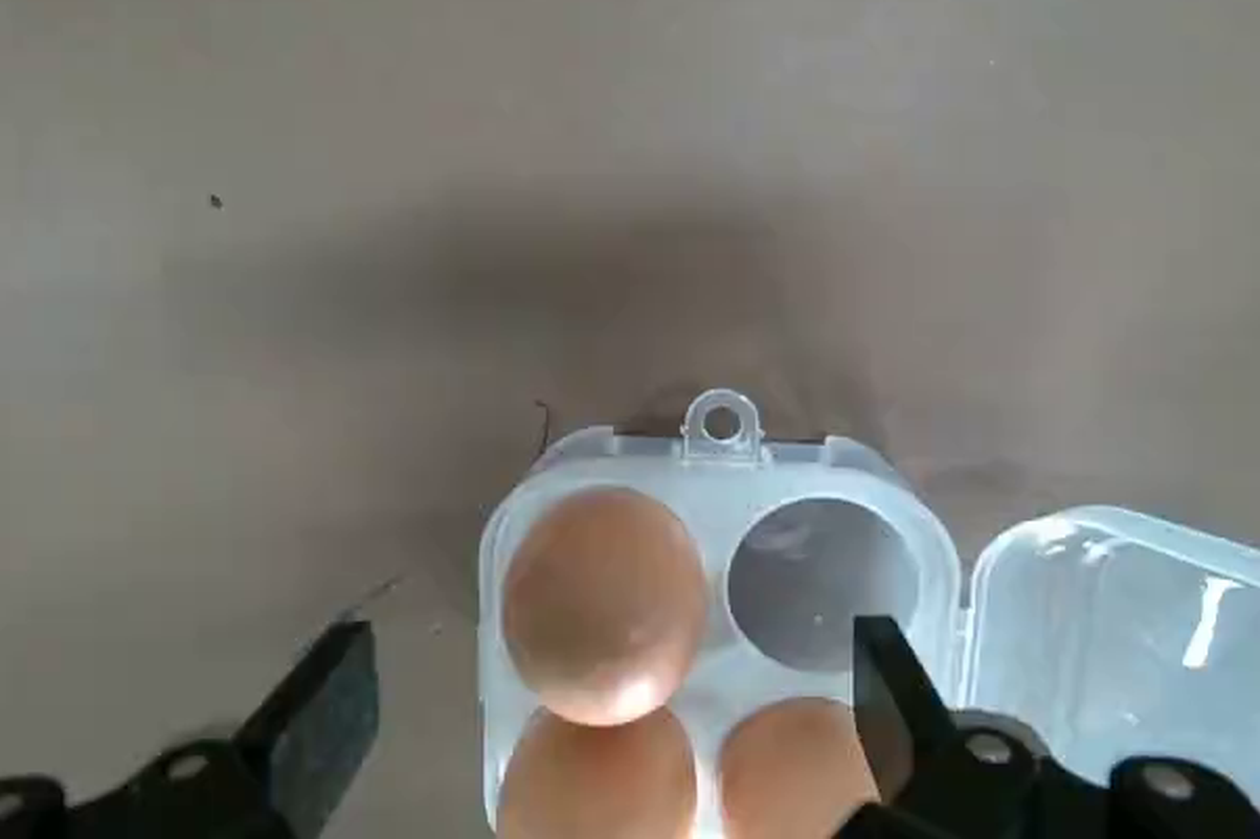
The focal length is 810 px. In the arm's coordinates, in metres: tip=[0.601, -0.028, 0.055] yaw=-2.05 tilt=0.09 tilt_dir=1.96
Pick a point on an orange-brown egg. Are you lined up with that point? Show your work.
Orange-brown egg: pixel (796, 777)
Going straight down, the gripper lands at: (621, 624)
Error right in the picture ≈ 0.034 m
Error up in the picture ≈ -0.037 m
Picture right, in the arm's axes = (cos(yaw), sin(yaw)) = (cos(-2.05), sin(-2.05)) = (-0.461, -0.887)
Picture up, in the arm's axes = (-sin(yaw), cos(yaw)) = (0.887, -0.461)
Move = error right × picture right + error up × picture up = 0.034 × (-0.461, -0.887) + (-0.037) × (0.887, -0.461) = (-0.048, -0.013) m
Goal = tip + move = (0.601, -0.028) + (-0.048, -0.013) = (0.553, -0.041) m
Distance to move = √((-0.048)² + (-0.013)²) = 0.050 m
Lined up (within 0.02 m)? 0.050 ≥ 0.02, so no
